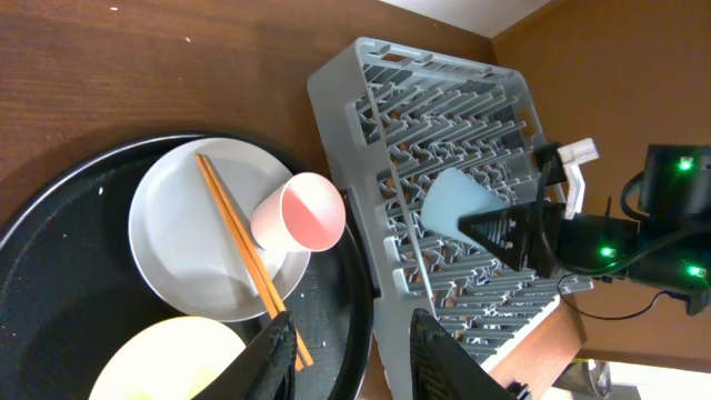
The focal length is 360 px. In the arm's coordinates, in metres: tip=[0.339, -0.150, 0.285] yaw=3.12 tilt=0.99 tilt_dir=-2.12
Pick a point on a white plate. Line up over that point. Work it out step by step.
White plate: pixel (186, 253)
Going straight down, the gripper lands at: (159, 328)
Offset right in the image ≈ 0.020 m
Offset up in the image ≈ 0.068 m
Image right, in the arm's axes = (cos(yaw), sin(yaw)) = (cos(3.12), sin(3.12)) = (-1.000, 0.022)
Image up, in the arm's axes = (-sin(yaw), cos(yaw)) = (-0.022, -1.000)
Move = offset right × image right + offset up × image up = 0.020 × (-1.000, 0.022) + 0.068 × (-0.022, -1.000) = (-0.021, -0.068) m
Target = tip + move = (0.339, -0.150) + (-0.021, -0.068) = (0.318, -0.218) m
Length of the move = √((-0.021)² + (-0.068)²) = 0.071 m
Lined up to begin with (within 0.02 m)? 0.071 ≥ 0.02, so no
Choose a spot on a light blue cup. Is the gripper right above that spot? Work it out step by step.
Light blue cup: pixel (458, 198)
Going straight down, the gripper lands at: (159, 328)
Offset right in the image ≈ 0.269 m
Offset up in the image ≈ 0.145 m
Image right, in the arm's axes = (cos(yaw), sin(yaw)) = (cos(3.12), sin(3.12)) = (-1.000, 0.022)
Image up, in the arm's axes = (-sin(yaw), cos(yaw)) = (-0.022, -1.000)
Move = offset right × image right + offset up × image up = 0.269 × (-1.000, 0.022) + 0.145 × (-0.022, -1.000) = (-0.272, -0.139) m
Target = tip + move = (0.339, -0.150) + (-0.272, -0.139) = (0.067, -0.289) m
Length of the move = √((-0.272)² + (-0.139)²) = 0.305 m
Lined up (within 0.02 m)? 0.305 ≥ 0.02, so no
